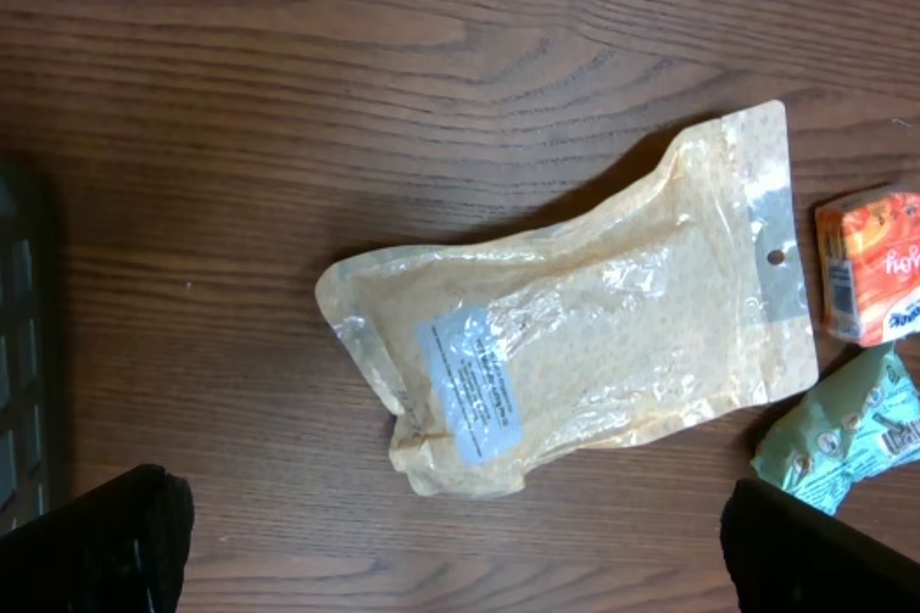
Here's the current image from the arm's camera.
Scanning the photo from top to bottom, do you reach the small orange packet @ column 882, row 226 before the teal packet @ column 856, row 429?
yes
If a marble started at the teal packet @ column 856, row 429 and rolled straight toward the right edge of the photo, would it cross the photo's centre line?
no
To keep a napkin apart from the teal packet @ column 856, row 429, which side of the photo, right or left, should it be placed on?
left
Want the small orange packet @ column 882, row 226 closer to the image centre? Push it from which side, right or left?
right
